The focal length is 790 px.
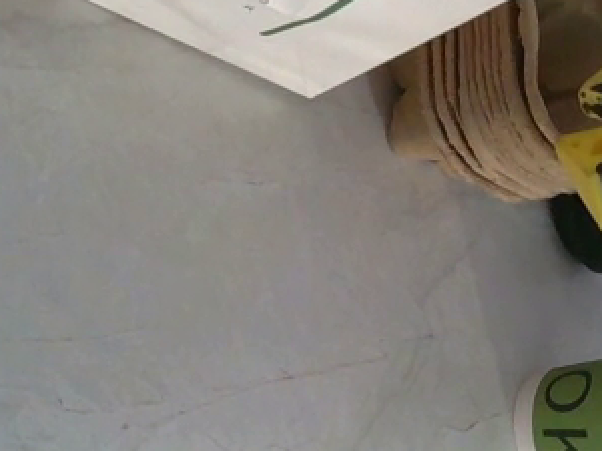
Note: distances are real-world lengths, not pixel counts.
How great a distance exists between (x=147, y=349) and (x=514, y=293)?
24.3 cm

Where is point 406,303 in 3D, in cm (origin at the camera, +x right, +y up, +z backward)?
(5.2, -3.8, -38.0)

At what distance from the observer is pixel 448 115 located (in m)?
0.341

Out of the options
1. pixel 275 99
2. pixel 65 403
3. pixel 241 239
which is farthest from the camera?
pixel 275 99

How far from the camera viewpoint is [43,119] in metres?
0.271

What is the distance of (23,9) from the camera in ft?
0.895

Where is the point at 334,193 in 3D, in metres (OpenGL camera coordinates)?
(0.016, 0.015, -0.360)

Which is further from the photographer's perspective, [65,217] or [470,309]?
[470,309]

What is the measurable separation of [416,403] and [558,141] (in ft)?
0.483

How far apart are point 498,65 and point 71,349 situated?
7.82 inches

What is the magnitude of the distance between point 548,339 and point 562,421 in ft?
0.252

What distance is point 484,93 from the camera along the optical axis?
1.074 feet

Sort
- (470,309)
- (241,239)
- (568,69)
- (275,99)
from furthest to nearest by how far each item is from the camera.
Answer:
(470,309)
(568,69)
(275,99)
(241,239)

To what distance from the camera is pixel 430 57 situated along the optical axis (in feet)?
1.151

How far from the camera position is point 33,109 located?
269 millimetres

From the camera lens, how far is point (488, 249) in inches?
17.21

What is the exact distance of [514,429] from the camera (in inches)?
16.66

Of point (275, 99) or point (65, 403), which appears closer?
point (65, 403)

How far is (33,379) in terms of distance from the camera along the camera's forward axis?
9.94 inches

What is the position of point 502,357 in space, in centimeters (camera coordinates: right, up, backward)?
(11.2, -7.4, -42.9)

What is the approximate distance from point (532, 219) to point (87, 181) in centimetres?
29.4

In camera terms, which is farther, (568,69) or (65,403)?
(568,69)

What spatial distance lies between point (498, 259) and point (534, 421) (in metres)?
0.092
